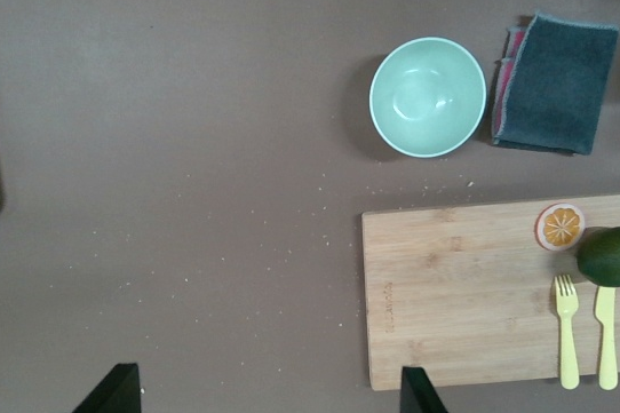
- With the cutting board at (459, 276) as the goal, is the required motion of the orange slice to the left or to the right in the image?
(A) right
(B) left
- B
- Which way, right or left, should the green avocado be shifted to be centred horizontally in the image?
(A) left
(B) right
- A
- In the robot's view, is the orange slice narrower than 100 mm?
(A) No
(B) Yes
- B
